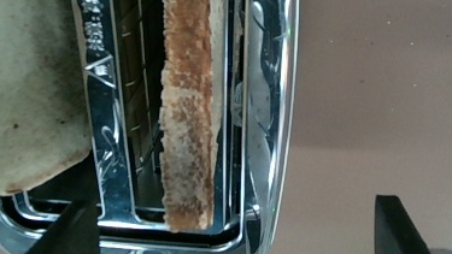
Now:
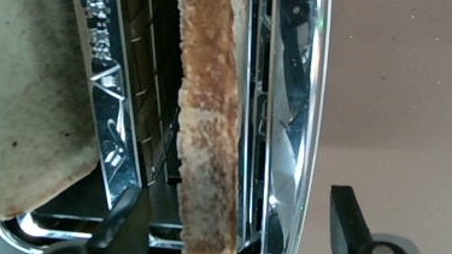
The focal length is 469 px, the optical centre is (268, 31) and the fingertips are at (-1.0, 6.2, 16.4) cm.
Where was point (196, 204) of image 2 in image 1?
[176, 171]
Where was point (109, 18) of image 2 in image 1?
[102, 13]
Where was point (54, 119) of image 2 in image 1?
[51, 107]
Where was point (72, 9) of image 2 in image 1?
[70, 7]
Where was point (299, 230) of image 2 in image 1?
[275, 216]
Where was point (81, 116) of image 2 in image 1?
[75, 106]
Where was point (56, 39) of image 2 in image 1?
[54, 33]
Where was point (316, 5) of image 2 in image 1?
[284, 1]
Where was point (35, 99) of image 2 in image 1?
[35, 87]
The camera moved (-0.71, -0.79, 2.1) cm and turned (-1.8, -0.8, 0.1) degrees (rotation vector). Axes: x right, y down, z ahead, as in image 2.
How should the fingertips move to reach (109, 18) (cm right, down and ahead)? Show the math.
Match in image 1: (102, 13)
Lens distortion: small
With the camera's turn undone = (102, 13) rotated by (1.8, 0.8, -0.1) degrees = (109, -1)
Parallax in y = -1 − 18 = -19 px
Pixels from centre = -1 − 31 = -32 px
Depth = (focal length × move down − pixels from centre × move ahead) ÷ parallax = (469 × (-0.79) − (-32) × 2.1) ÷ (-19) = (-370.51 − (-67.2)) ÷ (-19) = -303.31 ÷ (-19) = 16.0 cm
Right of the camera = (x − centre x) × depth ÷ focal length = (109 − 268) × 16.0 ÷ 469 = -5.4 cm
Down from the camera = (y − centre y) × depth ÷ focal length = (18 − 31) × 16.0 ÷ 469 = -0.4 cm
From the fingertips = (right, down, depth) − fingertips = (-5.4, -0.4, 16.0) − (-1.0, 6.2, 16.4) = (-4.4, -6.6, -0.4) cm
Is that point where the fingertips would close? no
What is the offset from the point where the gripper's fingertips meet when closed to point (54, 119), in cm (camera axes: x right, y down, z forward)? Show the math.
Match in image 1: (51, 107)
Lens distortion: small
With the camera's turn undone = (51, 107) rotated by (1.8, 0.8, -0.1) degrees = (60, 92)
Parallax in y = 92 − 119 = -27 px
Pixels from centre = 92 − 31 = 61 px
Depth = (focal length × move down − pixels from centre × move ahead) ÷ parallax = (469 × (-0.79) − 61 × 2.1) ÷ (-27) = (-370.51 − 128.1) ÷ (-27) = -498.61 ÷ (-27) = 18.5 cm
Right of the camera = (x − centre x) × depth ÷ focal length = (54 − 268) × 18.5 ÷ 469 = -8.4 cm
Down from the camera = (y − centre y) × depth ÷ focal length = (119 − 31) × 18.5 ÷ 469 = 3.5 cm
From the fingertips = (right, down, depth) − fingertips = (-8.4, 3.5, 18.5) − (-1.0, 6.2, 16.4) = (-7.4, -2.7, 2.1) cm
Is that point where the fingertips would close? no
